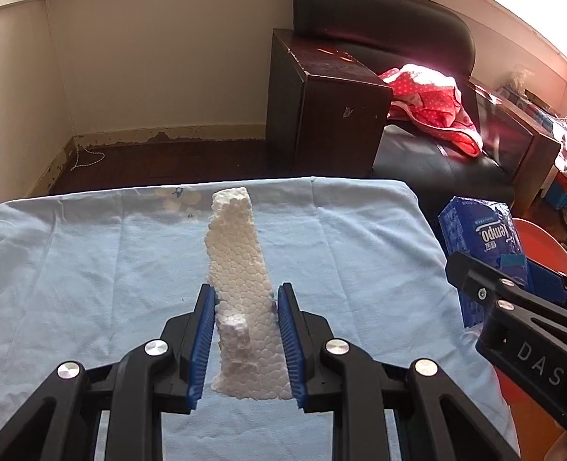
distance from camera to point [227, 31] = 95.2 centimetres.
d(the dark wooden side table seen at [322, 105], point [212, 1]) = 77.5 centimetres.
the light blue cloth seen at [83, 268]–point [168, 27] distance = 108.4 centimetres.
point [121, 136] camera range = 120.0 centimetres.
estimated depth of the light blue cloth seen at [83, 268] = 23.0 centimetres.
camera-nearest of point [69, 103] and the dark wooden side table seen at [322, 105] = The dark wooden side table seen at [322, 105].
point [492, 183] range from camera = 71.3 centimetres.
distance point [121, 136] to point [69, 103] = 31.7 centimetres.
